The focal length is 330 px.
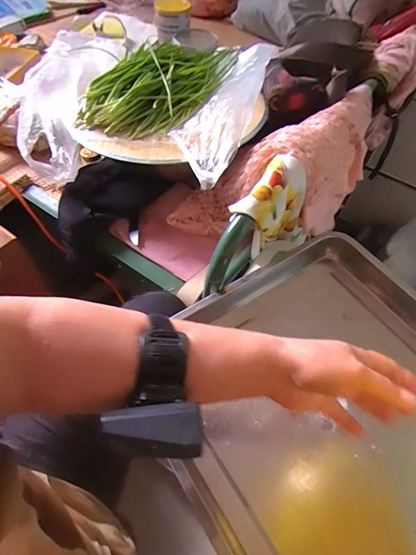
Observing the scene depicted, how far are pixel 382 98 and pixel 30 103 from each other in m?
0.66

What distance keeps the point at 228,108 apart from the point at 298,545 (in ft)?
2.14

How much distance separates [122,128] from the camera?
0.56 m

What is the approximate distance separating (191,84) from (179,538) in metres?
0.88

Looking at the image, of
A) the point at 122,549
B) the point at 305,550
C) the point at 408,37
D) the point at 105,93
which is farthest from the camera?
the point at 408,37

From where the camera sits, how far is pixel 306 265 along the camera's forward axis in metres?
0.52

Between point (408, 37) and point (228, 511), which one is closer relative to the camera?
point (228, 511)

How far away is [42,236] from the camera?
0.79 metres

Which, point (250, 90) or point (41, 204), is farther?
point (41, 204)

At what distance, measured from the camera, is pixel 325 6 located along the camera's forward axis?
0.90m

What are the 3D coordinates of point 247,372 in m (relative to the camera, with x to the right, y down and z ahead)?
(0.034, 0.080, 0.280)

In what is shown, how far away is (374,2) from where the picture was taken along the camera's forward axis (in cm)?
82.2

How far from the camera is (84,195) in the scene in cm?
60.5

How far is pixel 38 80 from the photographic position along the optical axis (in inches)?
22.67

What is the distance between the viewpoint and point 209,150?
0.51 m

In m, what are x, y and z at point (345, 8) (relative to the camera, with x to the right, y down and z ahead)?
(0.358, -0.699, 0.862)

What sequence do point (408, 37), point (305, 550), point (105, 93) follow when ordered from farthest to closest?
point (408, 37) → point (105, 93) → point (305, 550)

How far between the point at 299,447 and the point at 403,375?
0.26 m

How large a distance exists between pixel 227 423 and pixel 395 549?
265mm

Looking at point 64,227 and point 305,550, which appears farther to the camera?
point 64,227

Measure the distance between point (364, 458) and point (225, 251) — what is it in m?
0.37

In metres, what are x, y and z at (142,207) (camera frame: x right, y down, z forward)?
(-0.125, -0.134, 0.631)

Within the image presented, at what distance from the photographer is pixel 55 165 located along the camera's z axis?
59.3cm
